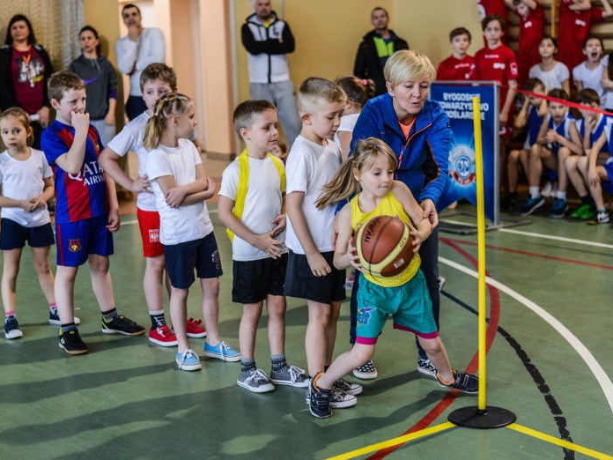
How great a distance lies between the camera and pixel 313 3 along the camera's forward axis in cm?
1331

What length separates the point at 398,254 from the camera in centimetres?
420

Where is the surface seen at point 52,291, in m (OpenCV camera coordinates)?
(-1.75, 0.42, 6.33)

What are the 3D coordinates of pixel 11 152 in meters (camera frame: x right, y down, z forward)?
(-1.95, -0.51, 6.09)

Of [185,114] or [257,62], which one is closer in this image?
[185,114]

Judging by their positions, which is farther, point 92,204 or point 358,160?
point 92,204

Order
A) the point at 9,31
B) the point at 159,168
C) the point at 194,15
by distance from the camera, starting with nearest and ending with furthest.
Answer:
1. the point at 159,168
2. the point at 9,31
3. the point at 194,15

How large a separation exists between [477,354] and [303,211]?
162 cm

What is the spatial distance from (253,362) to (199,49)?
1163 centimetres

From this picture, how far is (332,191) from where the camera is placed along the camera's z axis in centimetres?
453

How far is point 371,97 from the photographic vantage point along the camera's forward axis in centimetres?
656

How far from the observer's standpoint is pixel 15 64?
10402mm

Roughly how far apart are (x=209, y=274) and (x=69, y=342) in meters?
1.05

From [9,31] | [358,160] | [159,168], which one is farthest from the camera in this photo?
[9,31]

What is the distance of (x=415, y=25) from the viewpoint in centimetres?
1342

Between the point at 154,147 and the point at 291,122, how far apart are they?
7374mm

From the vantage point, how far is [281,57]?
40.4 ft

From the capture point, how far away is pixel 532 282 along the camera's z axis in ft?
23.1

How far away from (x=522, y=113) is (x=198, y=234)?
20.2 feet

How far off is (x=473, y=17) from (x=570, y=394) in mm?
8561

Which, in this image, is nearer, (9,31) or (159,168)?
(159,168)

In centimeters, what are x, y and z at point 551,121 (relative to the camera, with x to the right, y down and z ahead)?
(274, -122, 1015)

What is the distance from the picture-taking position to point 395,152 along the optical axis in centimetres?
471
